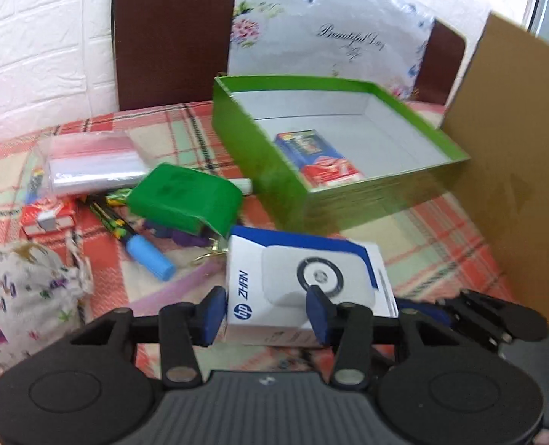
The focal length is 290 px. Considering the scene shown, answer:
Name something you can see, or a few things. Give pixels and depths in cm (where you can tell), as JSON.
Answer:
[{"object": "dark chair", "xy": [170, 38], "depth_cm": 31.5}, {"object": "open green box", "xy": [257, 160], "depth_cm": 25.4}, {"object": "cardboard sheet", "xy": [512, 172]}, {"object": "green pouch", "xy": [185, 198], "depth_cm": 19.8}, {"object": "blue-capped marker", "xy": [151, 259], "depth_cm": 19.1}, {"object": "patterned cloth bag", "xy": [17, 297]}]

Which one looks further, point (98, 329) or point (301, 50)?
point (301, 50)

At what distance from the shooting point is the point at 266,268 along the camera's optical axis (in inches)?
6.64

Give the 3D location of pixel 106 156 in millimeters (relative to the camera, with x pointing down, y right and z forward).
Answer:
(-62, -152, 223)

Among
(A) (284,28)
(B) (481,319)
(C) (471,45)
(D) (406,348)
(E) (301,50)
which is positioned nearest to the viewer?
(D) (406,348)

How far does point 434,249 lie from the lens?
0.910ft

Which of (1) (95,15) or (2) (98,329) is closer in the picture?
(2) (98,329)

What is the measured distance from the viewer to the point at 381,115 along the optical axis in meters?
0.42

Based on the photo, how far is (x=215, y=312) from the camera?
0.11 m

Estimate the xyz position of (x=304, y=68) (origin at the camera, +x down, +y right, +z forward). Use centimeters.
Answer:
(-26.7, 5.4, 44.2)

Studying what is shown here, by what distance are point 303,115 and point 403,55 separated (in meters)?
0.34

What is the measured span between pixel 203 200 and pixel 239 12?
30.8cm

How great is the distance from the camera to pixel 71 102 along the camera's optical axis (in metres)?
0.32

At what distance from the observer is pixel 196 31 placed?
0.32 m

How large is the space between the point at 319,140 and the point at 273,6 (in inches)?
9.02

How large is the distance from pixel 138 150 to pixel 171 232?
144 millimetres

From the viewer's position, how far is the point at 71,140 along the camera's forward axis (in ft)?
0.71

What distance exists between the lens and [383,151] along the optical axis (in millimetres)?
385
